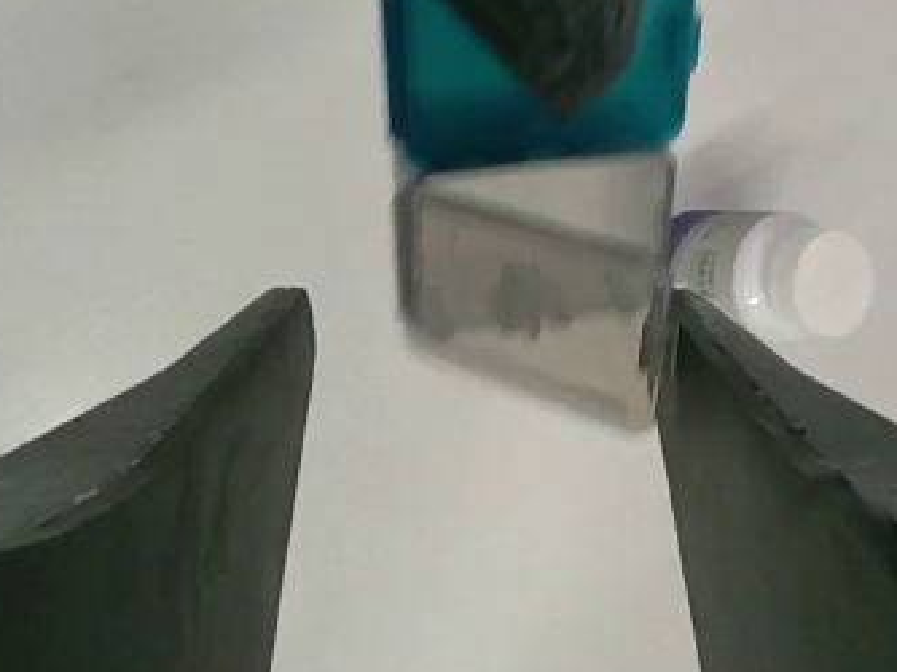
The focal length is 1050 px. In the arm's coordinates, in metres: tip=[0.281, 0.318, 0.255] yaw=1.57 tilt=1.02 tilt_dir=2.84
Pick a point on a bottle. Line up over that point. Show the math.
Bottle: pixel (772, 270)
Going straight down, the gripper lands at: (478, 308)
Gap right in the picture ≈ 0.192 m
Gap up in the picture ≈ 0.001 m
Picture right, in the arm's axes = (cos(yaw), sin(yaw)) = (cos(1.57), sin(1.57)) = (0.001, 1.000)
Picture up, in the arm's axes = (-sin(yaw), cos(yaw)) = (-1.000, 0.001)
Move = gap right × picture right + gap up × picture up = 0.192 × (0.001, 1.000) + 0.001 × (-1.000, 0.001) = (-0.001, 0.192) m
Target = tip + move = (0.281, 0.318) + (-0.001, 0.192) = (0.280, 0.510) m
Length of the move = √((-0.001)² + 0.192²) = 0.192 m
Lined up to begin with (within 0.02 m)? 0.192 ≥ 0.02, so no
